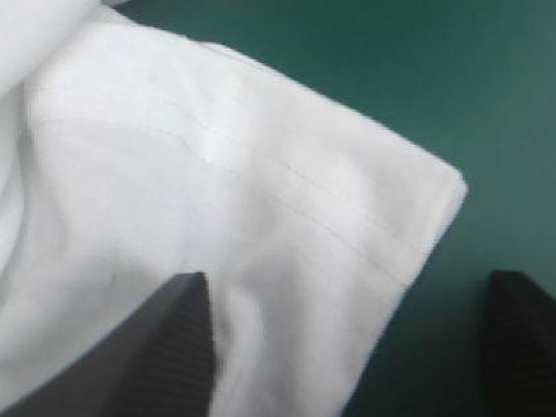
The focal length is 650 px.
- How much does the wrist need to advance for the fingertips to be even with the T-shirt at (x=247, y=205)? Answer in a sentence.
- In the gripper's forward direction, the gap from the tips to the T-shirt at (x=247, y=205) measures 1.5 cm.
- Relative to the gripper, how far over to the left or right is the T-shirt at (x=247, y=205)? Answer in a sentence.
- The arm's lateral step to align the jaws with the T-shirt at (x=247, y=205) is 1.9 cm left.
